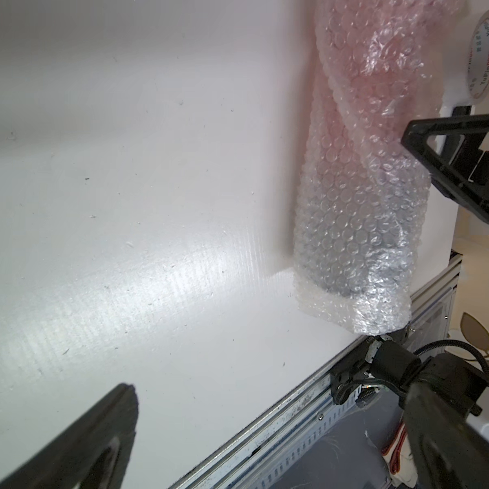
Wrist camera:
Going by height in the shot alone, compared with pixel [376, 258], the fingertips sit lower.
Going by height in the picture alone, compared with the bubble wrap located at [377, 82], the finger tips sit lower.
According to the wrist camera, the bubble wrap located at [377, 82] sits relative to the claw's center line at 97 mm up.
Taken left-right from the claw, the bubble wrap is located 83 mm to the right.
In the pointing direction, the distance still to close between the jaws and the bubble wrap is 184 mm.
